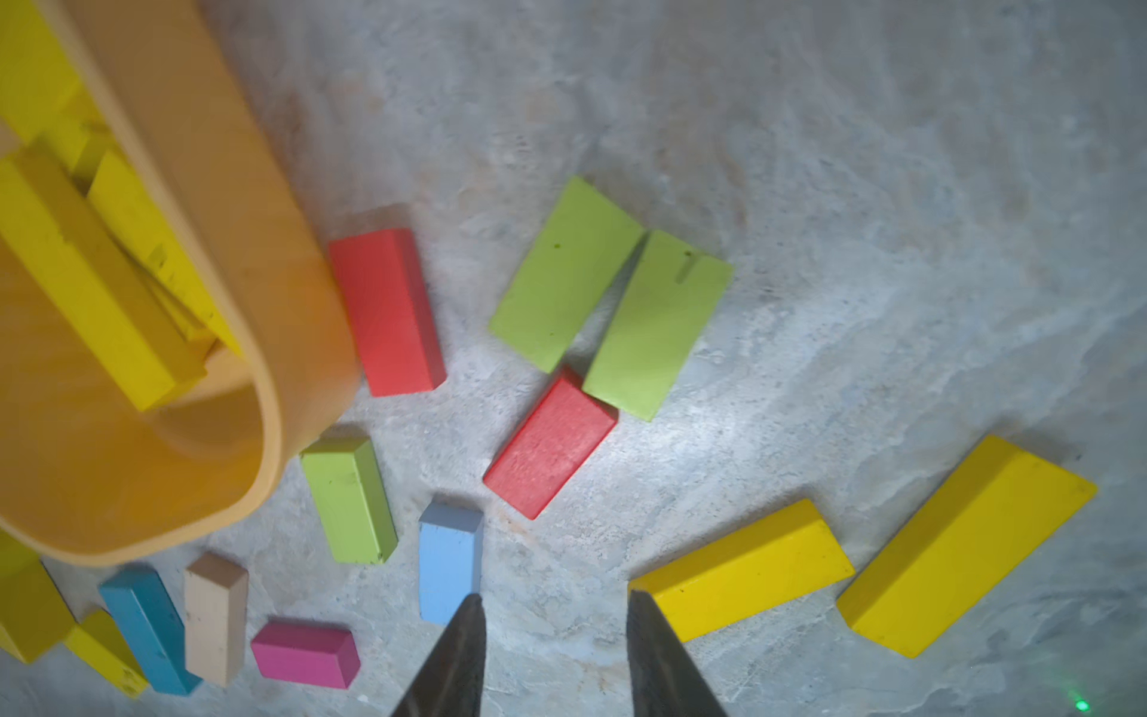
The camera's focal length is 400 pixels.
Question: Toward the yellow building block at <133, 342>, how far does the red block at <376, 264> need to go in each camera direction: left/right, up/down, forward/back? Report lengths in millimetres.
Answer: left 95 mm, then down 27 mm, then forward 1 mm

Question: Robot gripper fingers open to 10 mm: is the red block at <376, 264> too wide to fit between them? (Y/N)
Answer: Y

